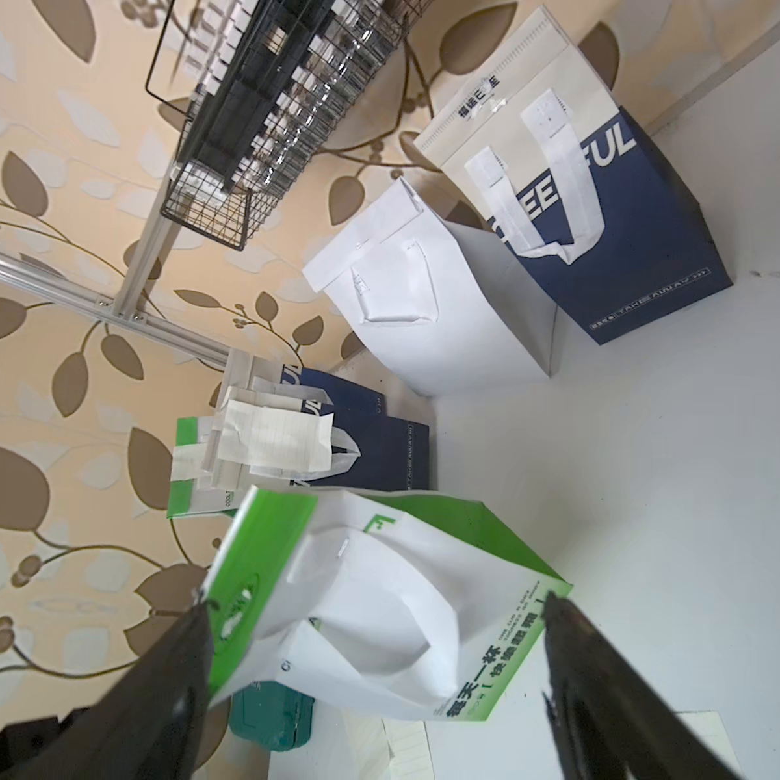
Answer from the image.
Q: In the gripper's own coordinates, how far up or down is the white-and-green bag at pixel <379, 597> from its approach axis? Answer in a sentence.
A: The TCP, moving up or down in the gripper's own frame to center on the white-and-green bag at pixel <379, 597>, needs to go 11.7 cm down.
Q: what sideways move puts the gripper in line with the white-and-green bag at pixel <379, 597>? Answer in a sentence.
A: Measured sideways from the fingers, the position of the white-and-green bag at pixel <379, 597> is 0.4 cm to the right.
